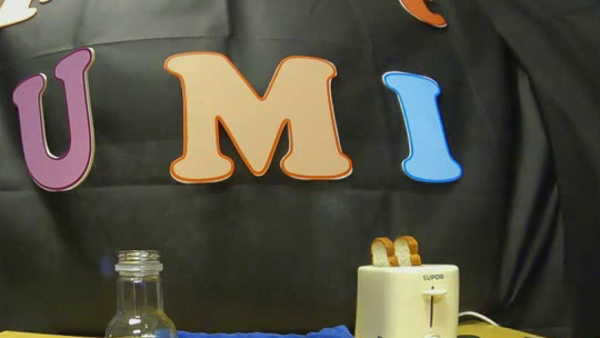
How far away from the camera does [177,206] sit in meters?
0.623

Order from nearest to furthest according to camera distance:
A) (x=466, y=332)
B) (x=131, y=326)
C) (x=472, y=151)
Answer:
1. (x=131, y=326)
2. (x=466, y=332)
3. (x=472, y=151)

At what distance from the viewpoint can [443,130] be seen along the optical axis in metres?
0.811

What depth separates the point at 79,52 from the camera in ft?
2.175

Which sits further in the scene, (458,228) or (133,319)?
(458,228)

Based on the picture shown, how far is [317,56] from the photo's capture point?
2.563ft

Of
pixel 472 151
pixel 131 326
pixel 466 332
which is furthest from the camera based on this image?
pixel 472 151

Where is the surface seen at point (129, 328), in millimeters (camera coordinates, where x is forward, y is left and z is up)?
(210, 121, -129)

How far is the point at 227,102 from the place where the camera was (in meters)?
0.677

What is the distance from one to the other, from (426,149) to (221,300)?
573 millimetres

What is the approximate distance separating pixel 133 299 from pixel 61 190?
0.502m

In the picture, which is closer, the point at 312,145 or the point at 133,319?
the point at 133,319

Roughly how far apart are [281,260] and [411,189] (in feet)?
1.070

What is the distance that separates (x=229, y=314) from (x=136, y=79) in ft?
1.856

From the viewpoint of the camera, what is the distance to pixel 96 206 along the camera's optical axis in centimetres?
59.0

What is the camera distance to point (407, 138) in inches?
30.50

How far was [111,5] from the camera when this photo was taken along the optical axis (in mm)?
722

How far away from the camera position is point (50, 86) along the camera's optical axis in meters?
0.636

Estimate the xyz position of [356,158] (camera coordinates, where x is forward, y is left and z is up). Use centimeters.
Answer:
(72.9, -11.5, 2.8)

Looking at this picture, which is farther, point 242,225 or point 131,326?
point 242,225

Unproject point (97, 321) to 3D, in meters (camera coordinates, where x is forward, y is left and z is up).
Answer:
(0.539, 0.384, -0.326)

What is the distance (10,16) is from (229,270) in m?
0.967

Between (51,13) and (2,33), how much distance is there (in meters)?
0.148
